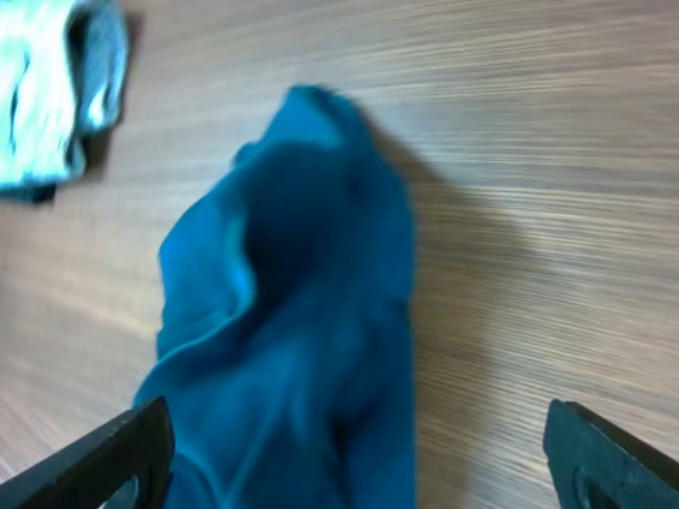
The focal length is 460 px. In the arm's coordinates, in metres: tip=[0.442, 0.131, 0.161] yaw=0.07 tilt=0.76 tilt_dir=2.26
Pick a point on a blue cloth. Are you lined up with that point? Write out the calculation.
Blue cloth: pixel (234, 368)
Spot straight below the gripper: (525, 367)
Offset right in the image ≈ -0.114 m
Offset up in the image ≈ 0.001 m
Image right, in the arm's axes = (cos(yaw), sin(yaw)) = (cos(0.07), sin(0.07)) = (0.998, 0.070)
Image up, in the arm's axes = (-sin(yaw), cos(yaw)) = (-0.070, 0.998)
Move = offset right × image right + offset up × image up = -0.114 × (0.998, 0.070) + 0.001 × (-0.070, 0.998) = (-0.114, -0.007) m
Goal = tip + move = (0.442, 0.131) + (-0.114, -0.007) = (0.328, 0.124) m
Distance to move = √((-0.114)² + (-0.007)²) = 0.114 m
Lined up (within 0.02 m)? 0.114 ≥ 0.02, so no
